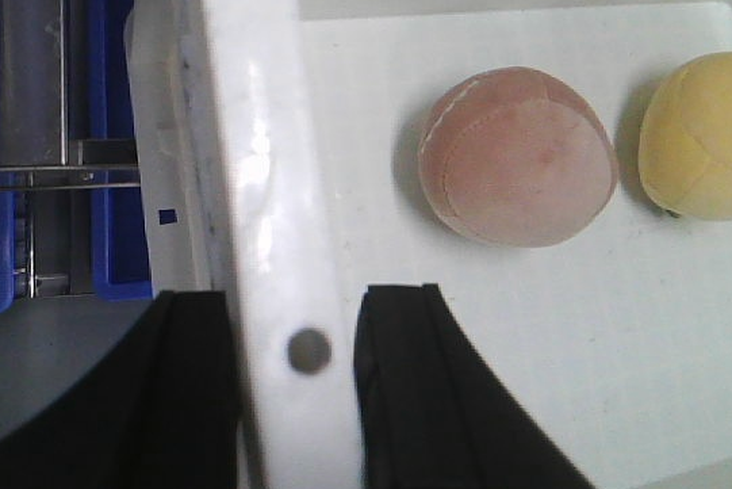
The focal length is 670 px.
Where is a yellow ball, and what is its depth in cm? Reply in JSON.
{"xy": [694, 126], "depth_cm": 32.9}
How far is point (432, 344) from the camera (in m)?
0.09
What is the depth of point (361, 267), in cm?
32.7
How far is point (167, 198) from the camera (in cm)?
27.2
